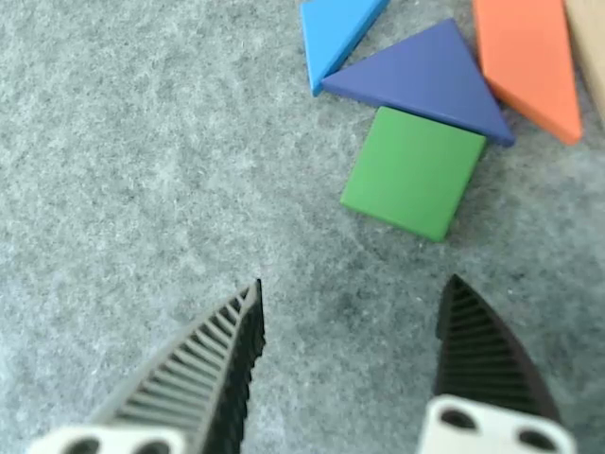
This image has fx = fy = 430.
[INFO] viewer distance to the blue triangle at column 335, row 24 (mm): 140
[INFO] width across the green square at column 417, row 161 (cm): 3.0
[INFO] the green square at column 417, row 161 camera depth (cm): 12.2
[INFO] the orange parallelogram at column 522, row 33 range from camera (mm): 120
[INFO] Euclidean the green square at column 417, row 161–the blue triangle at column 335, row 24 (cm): 5.5
